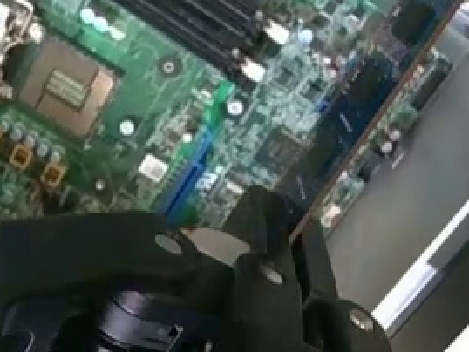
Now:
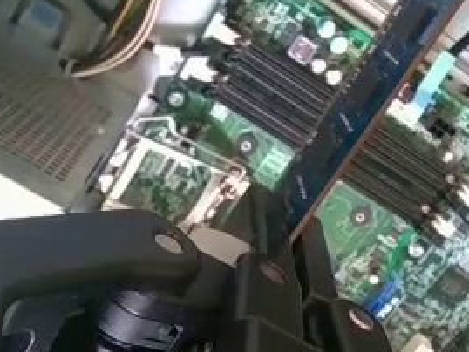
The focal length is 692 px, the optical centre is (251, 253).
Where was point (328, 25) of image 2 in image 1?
out of view
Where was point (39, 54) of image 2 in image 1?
out of view
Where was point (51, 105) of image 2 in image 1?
out of view
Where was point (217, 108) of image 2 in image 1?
out of view
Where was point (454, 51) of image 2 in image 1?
out of view
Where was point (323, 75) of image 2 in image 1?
out of view
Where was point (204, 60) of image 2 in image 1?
out of view
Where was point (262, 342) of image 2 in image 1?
on the gripper
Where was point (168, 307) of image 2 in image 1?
on the gripper
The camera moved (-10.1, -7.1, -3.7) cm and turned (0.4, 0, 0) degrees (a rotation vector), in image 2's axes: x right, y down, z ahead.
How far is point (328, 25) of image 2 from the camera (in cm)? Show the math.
Same point in image 1: out of view, so can't triangulate
Estimated depth ≈ 32.8 cm
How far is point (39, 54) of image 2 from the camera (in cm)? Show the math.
Same point in image 1: out of view, so can't triangulate
Estimated depth ≈ 33.4 cm
